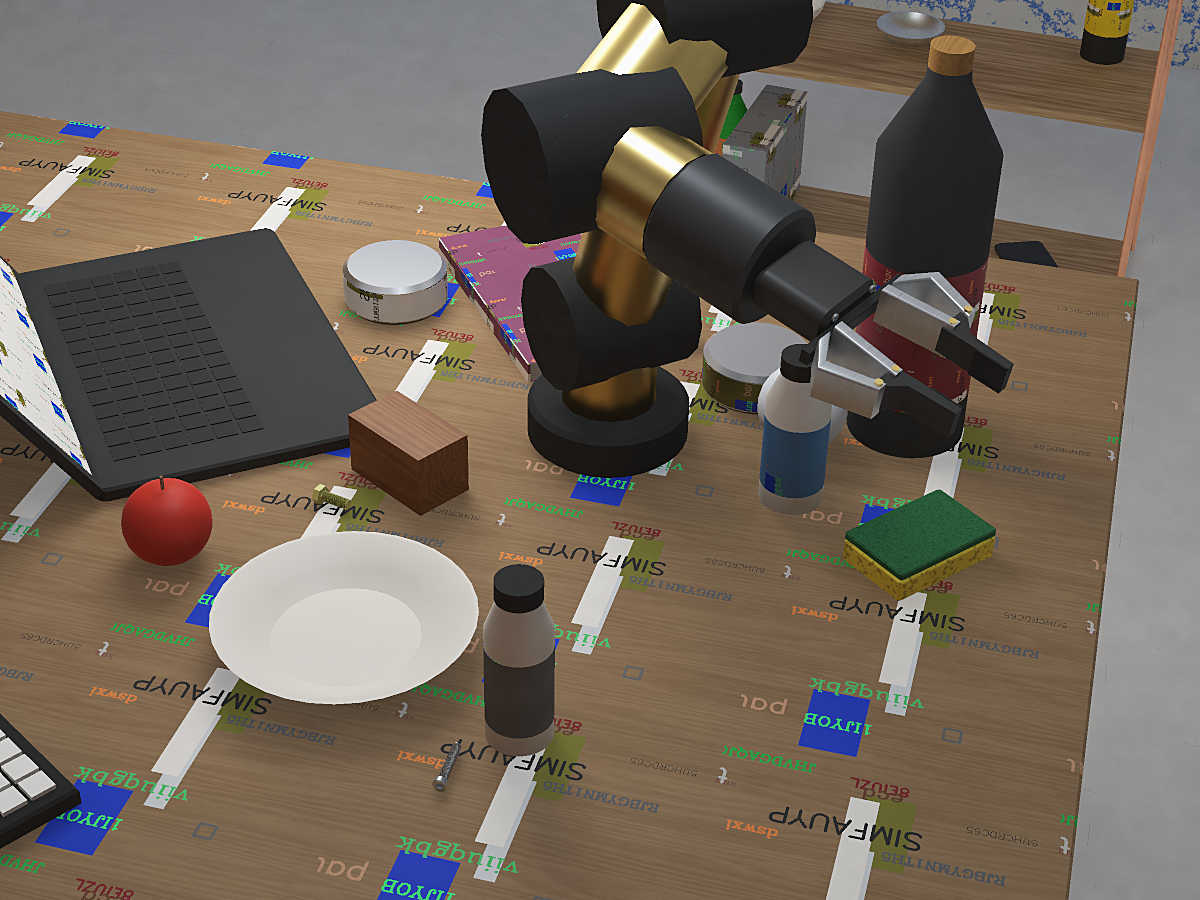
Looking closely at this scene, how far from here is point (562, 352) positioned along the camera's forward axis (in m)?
1.452

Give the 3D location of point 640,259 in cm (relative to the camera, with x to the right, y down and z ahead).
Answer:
(2.7, -12.8, 138.2)

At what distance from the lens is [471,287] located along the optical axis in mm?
1686

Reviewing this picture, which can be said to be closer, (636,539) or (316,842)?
(316,842)

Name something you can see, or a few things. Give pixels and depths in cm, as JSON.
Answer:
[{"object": "can", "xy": [395, 282], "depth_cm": 165.0}, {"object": "sponge", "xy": [918, 544], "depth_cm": 140.0}]

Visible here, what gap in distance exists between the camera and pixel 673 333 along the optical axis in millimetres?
1459

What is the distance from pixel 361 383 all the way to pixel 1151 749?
3.375 feet

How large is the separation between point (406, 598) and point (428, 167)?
1901 millimetres

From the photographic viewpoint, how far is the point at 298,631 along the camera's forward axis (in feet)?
4.414

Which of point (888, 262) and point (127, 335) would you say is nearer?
point (888, 262)

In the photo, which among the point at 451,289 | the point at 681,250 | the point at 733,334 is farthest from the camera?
the point at 451,289

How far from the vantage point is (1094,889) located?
6.548ft

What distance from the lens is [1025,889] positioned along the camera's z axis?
1179 millimetres

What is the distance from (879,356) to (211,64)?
2.596 m

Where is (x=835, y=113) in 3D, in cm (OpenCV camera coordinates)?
(38.7, -55.3, 337.3)

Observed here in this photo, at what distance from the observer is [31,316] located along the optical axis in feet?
5.349

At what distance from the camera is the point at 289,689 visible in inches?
50.48

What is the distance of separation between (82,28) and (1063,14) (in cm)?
171.0
